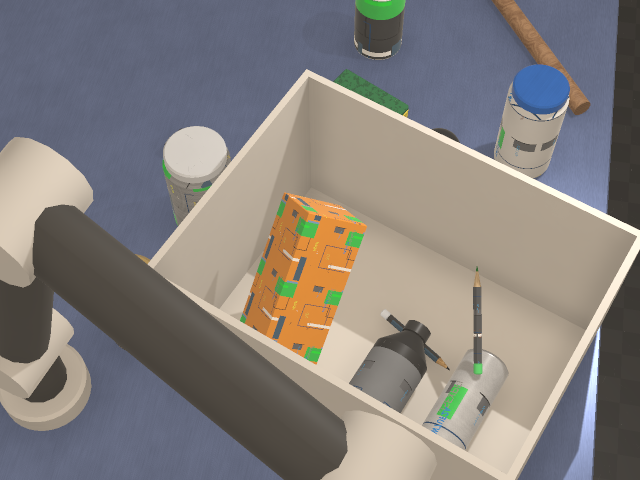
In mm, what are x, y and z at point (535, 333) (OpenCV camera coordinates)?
(252, 109, 1205)

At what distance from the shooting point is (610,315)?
6.577 feet

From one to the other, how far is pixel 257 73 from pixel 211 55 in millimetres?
72

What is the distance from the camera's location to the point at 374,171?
119.9 centimetres

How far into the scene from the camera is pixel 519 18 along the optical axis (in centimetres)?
142.6

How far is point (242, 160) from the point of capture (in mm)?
1073

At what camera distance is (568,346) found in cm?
119.6

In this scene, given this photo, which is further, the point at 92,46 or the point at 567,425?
the point at 92,46

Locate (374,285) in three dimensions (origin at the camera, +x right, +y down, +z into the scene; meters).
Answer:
(0.065, 0.055, 1.239)

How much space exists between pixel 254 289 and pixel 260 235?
0.124 metres

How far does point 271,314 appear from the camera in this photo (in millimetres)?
1077

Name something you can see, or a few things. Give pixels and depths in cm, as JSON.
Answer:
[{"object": "bottle", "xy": [394, 366], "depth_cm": 111.5}, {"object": "pencil", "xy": [400, 328], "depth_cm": 120.0}]

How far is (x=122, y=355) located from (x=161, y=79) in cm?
41.1

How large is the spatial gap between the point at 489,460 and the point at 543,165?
38.7cm

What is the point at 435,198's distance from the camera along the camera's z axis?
3.841 feet

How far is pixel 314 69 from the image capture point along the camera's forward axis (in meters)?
1.415

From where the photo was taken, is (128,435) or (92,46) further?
(92,46)
